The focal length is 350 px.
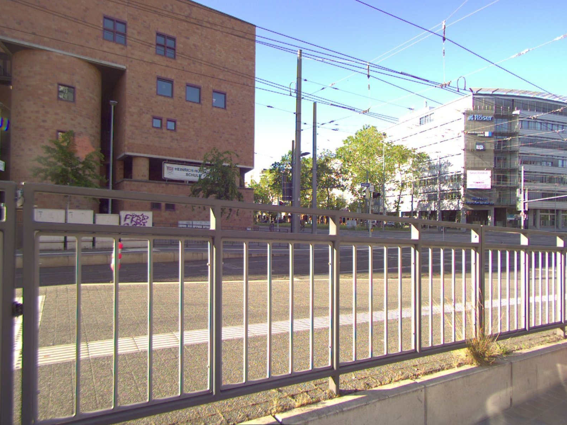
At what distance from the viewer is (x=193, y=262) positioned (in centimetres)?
1066

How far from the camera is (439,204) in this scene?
7291 centimetres

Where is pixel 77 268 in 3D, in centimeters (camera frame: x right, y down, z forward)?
(-543, 143, 893)

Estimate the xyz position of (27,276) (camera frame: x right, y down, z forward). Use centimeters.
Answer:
(-569, 137, 747)

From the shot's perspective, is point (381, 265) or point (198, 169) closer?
point (381, 265)

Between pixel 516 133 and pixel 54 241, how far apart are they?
7859cm

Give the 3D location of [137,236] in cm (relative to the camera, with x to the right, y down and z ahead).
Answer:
(-565, 87, 1318)

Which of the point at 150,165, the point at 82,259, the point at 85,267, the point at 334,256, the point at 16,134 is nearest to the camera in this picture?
the point at 85,267

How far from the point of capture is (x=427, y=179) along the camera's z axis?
76662mm

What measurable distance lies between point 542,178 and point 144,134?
74582mm

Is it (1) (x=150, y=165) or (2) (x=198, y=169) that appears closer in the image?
(2) (x=198, y=169)

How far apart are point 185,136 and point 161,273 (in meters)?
24.3

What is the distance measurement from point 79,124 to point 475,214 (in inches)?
2900

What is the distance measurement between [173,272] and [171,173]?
23027 mm

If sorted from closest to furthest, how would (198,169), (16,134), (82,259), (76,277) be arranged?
(76,277)
(82,259)
(16,134)
(198,169)

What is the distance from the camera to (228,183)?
81.6 feet

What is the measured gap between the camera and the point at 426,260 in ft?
40.4

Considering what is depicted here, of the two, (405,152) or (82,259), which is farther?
(405,152)

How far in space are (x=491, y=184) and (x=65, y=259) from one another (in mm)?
73589

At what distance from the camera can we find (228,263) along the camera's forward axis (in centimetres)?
1066

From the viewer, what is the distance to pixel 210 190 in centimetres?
2587

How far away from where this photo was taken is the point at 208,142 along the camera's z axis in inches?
1248

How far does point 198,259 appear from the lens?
11.5 m
